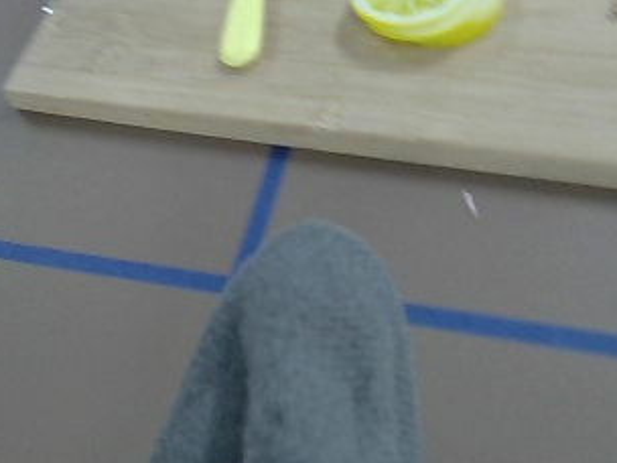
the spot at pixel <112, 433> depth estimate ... 39.5cm.
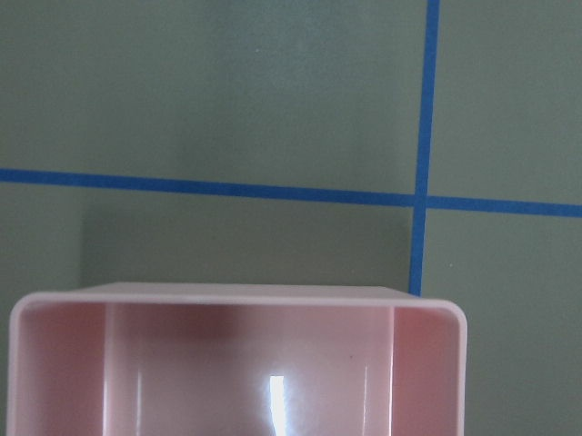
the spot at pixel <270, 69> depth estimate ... 32.8cm.
